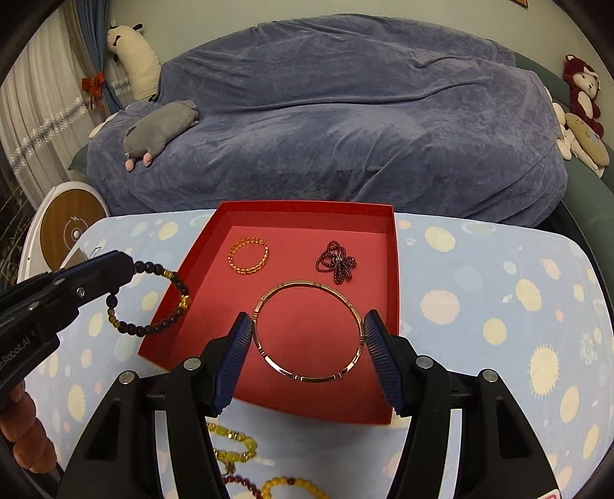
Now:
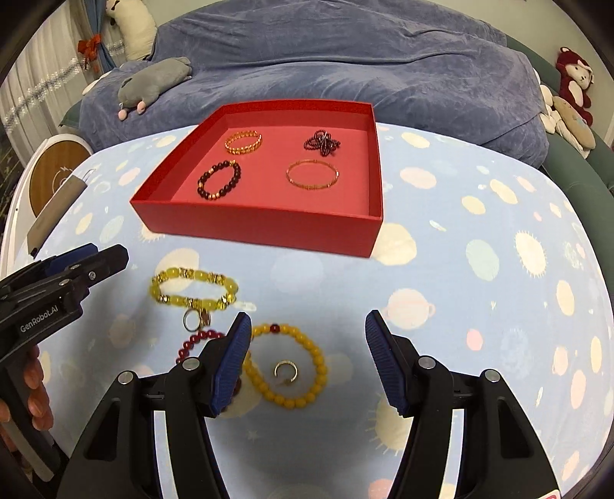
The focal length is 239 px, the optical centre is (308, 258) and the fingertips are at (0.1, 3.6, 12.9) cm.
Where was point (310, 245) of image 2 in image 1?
[323, 417]
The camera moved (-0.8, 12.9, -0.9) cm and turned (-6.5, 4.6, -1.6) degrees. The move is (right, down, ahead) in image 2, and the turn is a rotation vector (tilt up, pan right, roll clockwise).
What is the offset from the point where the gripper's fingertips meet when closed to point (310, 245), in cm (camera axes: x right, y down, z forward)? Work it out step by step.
Match in image 1: (323, 417)
Lens distortion: too large to triangulate
Depth: about 19.8 cm
Right of the camera = (x - centre x) * depth / focal length = (310 - 308) * 19.8 / 239 = 0.2 cm
Down from the camera = (y - centre y) * depth / focal length = (245 - 258) * 19.8 / 239 = -1.1 cm
From the fingertips = (right, down, depth) - fingertips = (0.2, -1.1, 19.8) - (0.1, 3.6, 12.9) = (0.1, -4.7, 6.9) cm
Between the fingers? no
